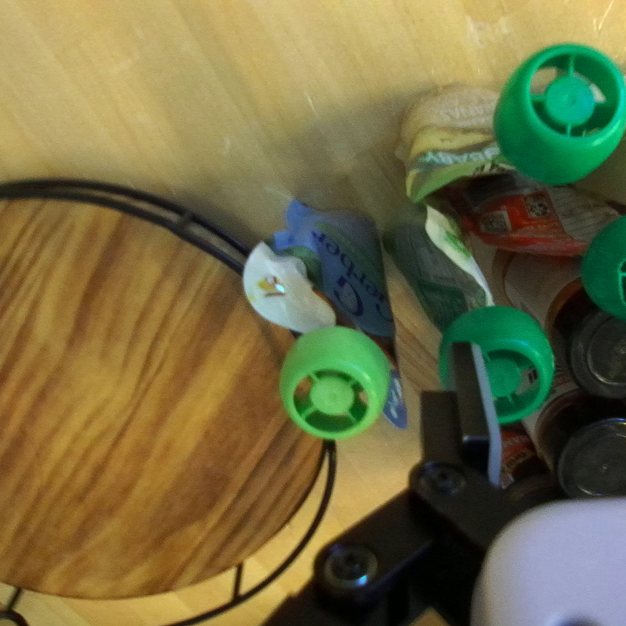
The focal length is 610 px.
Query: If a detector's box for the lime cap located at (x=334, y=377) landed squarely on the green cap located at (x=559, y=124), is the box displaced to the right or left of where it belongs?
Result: right
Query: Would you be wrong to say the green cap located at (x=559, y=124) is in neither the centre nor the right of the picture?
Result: yes
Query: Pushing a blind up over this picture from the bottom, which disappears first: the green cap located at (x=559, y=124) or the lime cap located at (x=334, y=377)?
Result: the lime cap
